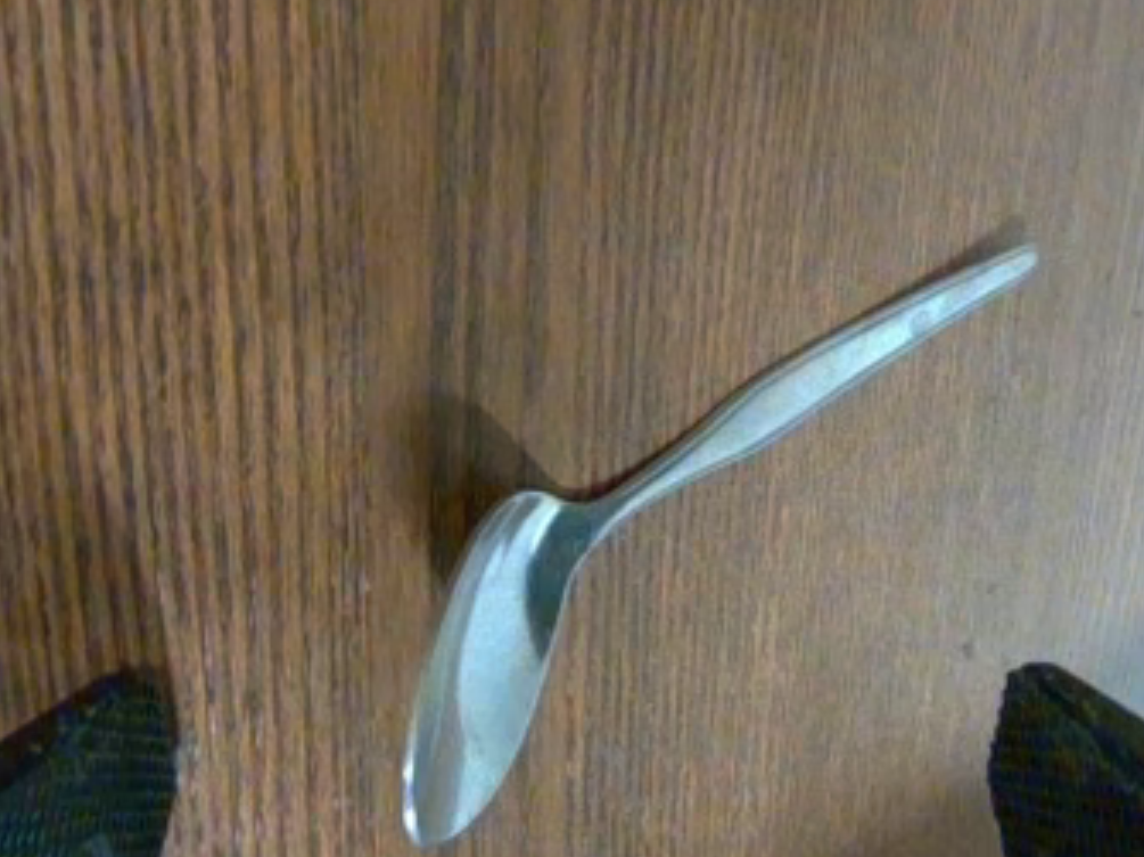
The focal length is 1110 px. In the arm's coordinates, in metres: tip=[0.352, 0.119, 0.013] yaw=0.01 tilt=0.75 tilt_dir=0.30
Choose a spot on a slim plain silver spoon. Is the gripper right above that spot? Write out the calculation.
Slim plain silver spoon: at (541, 534)
Where the gripper would land: (400, 610)
Gap right in the picture ≈ 0.018 m
Gap up in the picture ≈ 0.004 m
Picture right, in the arm's axes = (cos(yaw), sin(yaw)) = (cos(0.01), sin(0.01)) = (1.000, 0.010)
Picture up, in the arm's axes = (-sin(yaw), cos(yaw)) = (-0.010, 1.000)
Move = gap right · picture right + gap up · picture up = 0.018 · (1.000, 0.010) + 0.004 · (-0.010, 1.000) = (0.018, 0.004) m
Goal = tip + move = (0.352, 0.119) + (0.018, 0.004) = (0.370, 0.123) m
Length of the move = √(0.018² + 0.004²) = 0.018 m
Lined up (within 0.02 m)? 0.018 < 0.02, so yes
